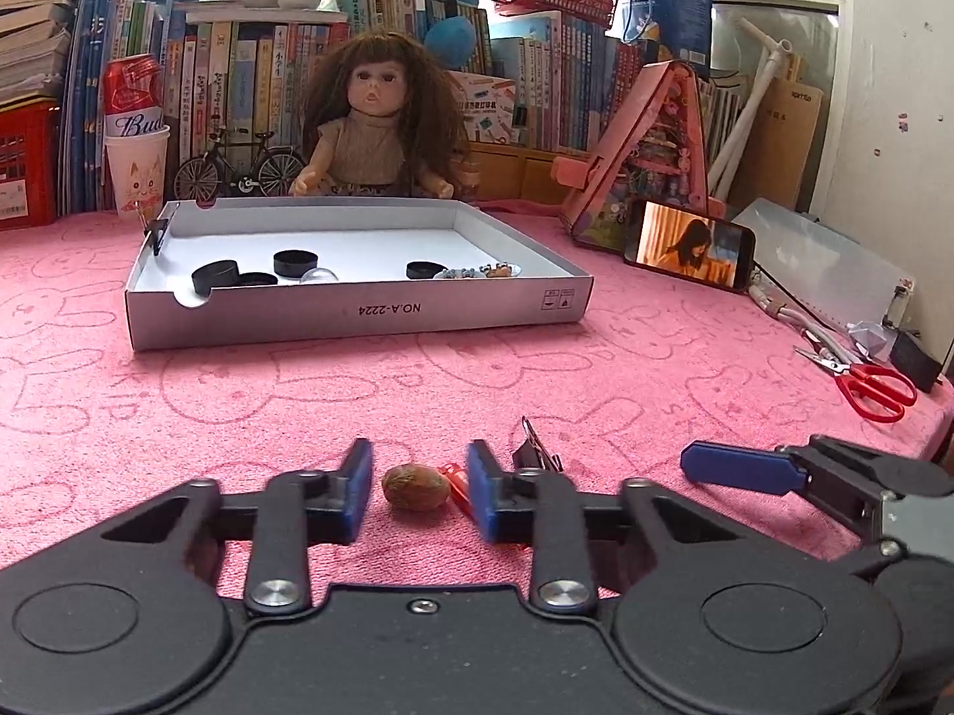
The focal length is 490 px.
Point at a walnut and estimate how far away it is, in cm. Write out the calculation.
Location: (417, 488)
Opposite edges: (416, 462), (416, 514)
Size in the image = 514 − 462 = 52 px
Actual size ≈ 1.9 cm
Distance from the camera = focal length × actual size ÷ size in the image = 490 × 1.9 ÷ 52 = 17.9 cm
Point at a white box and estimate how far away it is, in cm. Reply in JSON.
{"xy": [361, 312], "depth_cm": 28.0}
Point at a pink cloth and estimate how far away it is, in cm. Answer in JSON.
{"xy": [97, 378], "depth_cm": 21.3}
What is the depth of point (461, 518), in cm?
17.3
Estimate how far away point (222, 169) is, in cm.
54.6
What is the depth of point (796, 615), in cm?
4.3
